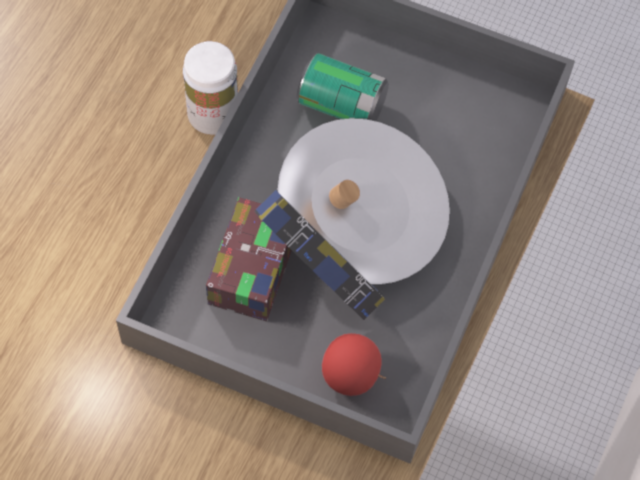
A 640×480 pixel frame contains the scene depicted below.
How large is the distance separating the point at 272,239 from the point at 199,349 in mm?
180

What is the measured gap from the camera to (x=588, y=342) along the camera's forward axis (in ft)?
8.988

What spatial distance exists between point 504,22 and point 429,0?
0.168 meters

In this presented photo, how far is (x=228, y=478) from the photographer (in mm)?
1769

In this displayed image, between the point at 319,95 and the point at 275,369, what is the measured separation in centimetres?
38.4

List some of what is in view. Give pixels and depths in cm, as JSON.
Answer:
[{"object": "box", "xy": [247, 265], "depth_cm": 182.8}, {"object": "cylinder", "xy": [344, 194], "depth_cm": 186.4}]

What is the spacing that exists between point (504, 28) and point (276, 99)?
3.831 ft

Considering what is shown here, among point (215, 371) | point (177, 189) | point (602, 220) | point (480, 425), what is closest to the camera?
point (215, 371)

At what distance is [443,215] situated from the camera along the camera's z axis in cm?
190.8

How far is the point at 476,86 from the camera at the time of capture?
203.0cm

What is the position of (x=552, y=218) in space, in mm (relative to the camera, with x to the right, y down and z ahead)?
(463, -43, 2857)

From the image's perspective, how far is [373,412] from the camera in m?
1.810

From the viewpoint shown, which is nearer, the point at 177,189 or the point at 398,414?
the point at 398,414

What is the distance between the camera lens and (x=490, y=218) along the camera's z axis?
1937 millimetres

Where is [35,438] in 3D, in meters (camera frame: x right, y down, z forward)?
(-0.354, 0.247, 1.785)

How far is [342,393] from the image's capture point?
70.19 inches

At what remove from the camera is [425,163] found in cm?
193.1

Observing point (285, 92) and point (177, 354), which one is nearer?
point (177, 354)
